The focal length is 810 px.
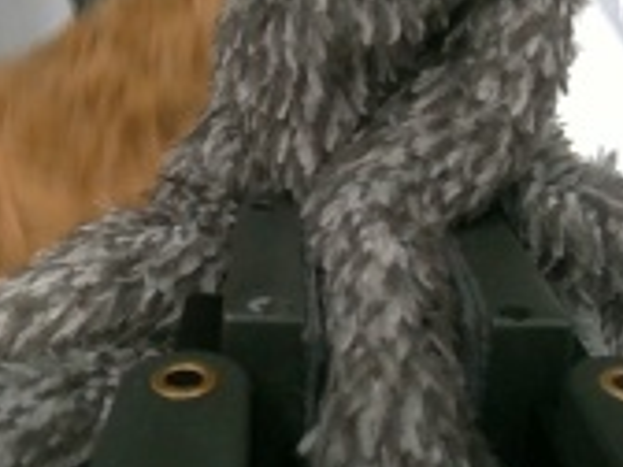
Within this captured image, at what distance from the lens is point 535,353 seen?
0.077 metres

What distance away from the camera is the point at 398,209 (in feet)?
0.288

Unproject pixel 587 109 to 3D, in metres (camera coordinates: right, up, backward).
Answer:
(0.088, 0.040, -0.259)

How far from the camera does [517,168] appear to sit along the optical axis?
3.72 inches

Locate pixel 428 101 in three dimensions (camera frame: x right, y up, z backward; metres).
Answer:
(0.013, 0.015, -0.093)

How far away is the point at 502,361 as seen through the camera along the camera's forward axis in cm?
7.7

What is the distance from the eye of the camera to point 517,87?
0.091 metres

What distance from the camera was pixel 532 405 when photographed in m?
0.078

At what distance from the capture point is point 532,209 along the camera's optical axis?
94 millimetres

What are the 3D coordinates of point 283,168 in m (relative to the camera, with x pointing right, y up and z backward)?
(-0.003, 0.008, -0.095)

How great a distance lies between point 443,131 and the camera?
91 millimetres

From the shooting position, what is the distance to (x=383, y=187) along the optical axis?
0.089 meters
